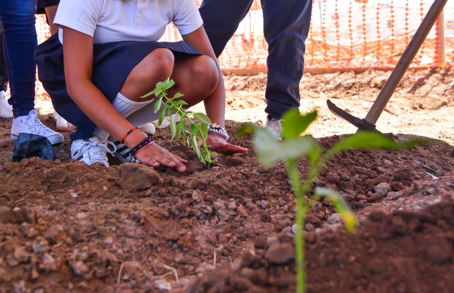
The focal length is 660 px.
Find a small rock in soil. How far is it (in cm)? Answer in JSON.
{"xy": [136, 176], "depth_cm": 216.1}
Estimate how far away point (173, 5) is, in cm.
266.0
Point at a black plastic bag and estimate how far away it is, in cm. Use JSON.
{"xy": [33, 147], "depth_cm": 258.7}
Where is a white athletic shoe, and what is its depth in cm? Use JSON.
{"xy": [34, 128], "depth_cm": 279.9}
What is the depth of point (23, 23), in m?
2.74
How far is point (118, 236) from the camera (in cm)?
191.3
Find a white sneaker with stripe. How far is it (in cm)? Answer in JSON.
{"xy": [92, 150], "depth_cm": 256.3}
